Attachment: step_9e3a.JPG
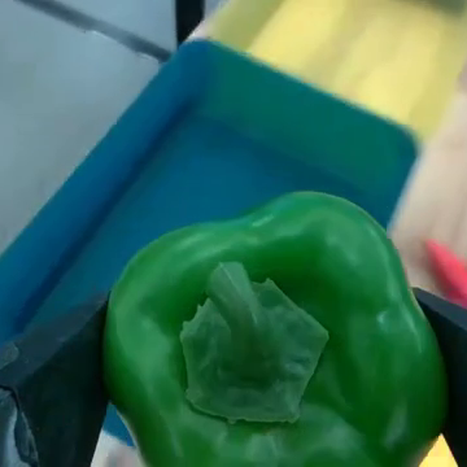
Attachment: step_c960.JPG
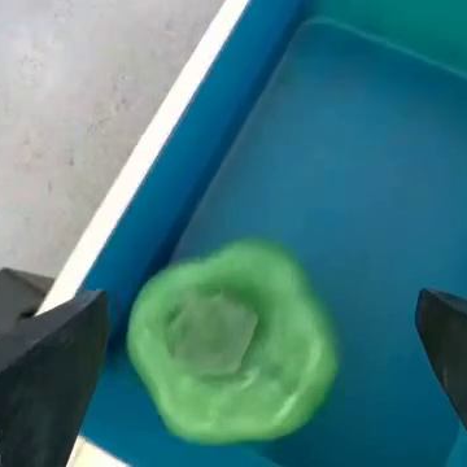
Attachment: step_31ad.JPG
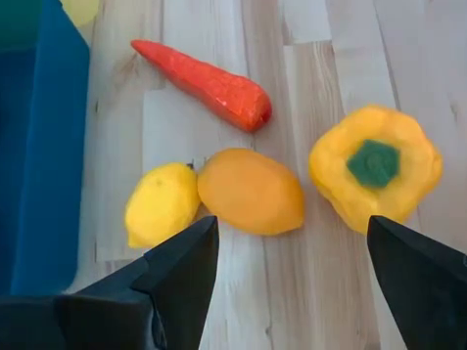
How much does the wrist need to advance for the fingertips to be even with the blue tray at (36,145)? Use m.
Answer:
About 0.112 metres
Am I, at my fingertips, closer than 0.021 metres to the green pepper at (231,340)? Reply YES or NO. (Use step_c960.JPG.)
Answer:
NO
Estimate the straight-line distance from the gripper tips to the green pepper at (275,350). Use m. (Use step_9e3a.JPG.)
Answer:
About 0.029 metres
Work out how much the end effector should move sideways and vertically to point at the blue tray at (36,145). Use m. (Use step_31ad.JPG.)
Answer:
Left: 0.166 metres, up: 0.003 metres
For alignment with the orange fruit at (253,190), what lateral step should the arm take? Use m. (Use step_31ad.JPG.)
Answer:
Left: 0.018 metres
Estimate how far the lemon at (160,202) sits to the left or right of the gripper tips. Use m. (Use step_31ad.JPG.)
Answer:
Left: 0.081 metres
